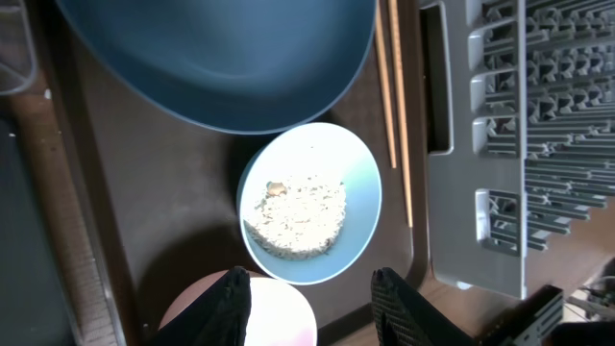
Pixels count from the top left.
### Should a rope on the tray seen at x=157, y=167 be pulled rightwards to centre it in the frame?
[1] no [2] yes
2

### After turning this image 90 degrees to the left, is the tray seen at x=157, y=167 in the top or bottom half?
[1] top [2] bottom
2

